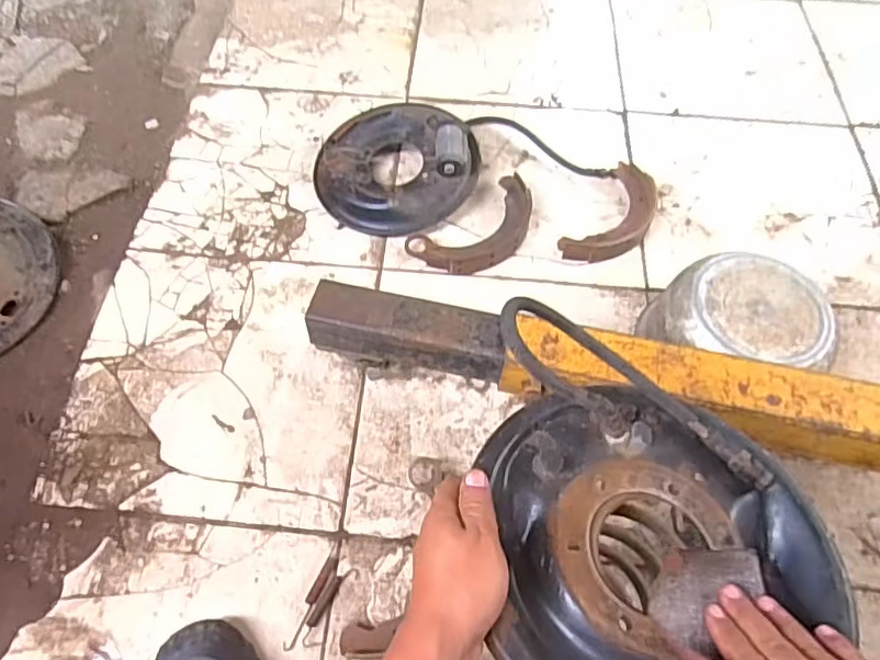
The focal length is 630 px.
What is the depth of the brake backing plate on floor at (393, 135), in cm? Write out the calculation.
Edge pixels: (313, 167), (480, 167)
Actual size across the view ≈ 27.8 cm
Apparent size = 480 - 313 = 167 px
Distance = focal length * actual size / apparent size = 630 * 27.8 / 167 = 104.9 cm
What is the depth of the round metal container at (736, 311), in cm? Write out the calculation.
Edge pixels: (648, 304), (838, 340)
Actual size across the view ≈ 26.3 cm
Apparent size = sqrt((838 - 648)^2 + (340 - 304)^2) = 193 px
Distance = focal length * actual size / apparent size = 630 * 26.3 / 193 = 85.8 cm
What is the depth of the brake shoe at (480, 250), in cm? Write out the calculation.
Edge pixels: (410, 255), (524, 182)
Actual size across the view ≈ 21.5 cm
Apparent size = sqrt((524 - 410)^2 + (255 - 182)^2) = 135 px
Distance = focal length * actual size / apparent size = 630 * 21.5 / 135 = 100.3 cm
